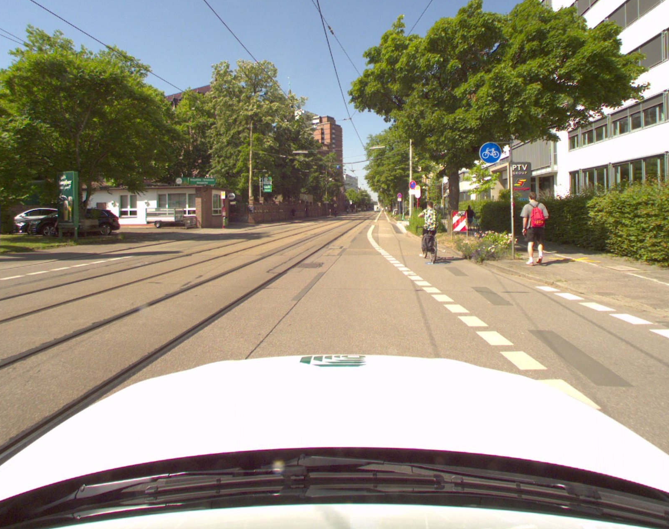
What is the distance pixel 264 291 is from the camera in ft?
25.2

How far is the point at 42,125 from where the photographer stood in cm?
1789

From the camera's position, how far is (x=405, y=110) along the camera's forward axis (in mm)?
13731

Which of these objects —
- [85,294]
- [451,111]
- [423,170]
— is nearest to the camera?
[85,294]

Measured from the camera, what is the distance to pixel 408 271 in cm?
961

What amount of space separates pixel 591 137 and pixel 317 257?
2598cm

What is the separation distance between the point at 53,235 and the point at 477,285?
22.9 meters

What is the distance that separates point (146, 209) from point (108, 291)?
28.1 meters

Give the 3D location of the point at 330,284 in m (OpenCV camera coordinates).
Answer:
(-0.10, 0.37, 8.08)

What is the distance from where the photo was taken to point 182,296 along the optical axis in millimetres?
7355

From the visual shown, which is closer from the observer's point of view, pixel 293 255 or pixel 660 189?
pixel 660 189

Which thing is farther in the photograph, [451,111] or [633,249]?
[451,111]

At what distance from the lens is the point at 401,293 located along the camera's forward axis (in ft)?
23.4

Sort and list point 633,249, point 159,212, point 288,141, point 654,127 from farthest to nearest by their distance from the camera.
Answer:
point 288,141, point 159,212, point 654,127, point 633,249

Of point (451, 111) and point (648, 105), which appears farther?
point (648, 105)

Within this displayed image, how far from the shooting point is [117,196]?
109ft

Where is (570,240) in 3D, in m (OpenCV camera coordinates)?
(8.46, -0.90, 14.69)

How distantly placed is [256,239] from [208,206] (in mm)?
14357

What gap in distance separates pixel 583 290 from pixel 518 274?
75.2 inches

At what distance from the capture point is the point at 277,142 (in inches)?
2020

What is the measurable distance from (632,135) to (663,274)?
19.7 m

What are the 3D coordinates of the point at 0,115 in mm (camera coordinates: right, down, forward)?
(-16401, -7146, 18511)

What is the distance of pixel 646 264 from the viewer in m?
9.60
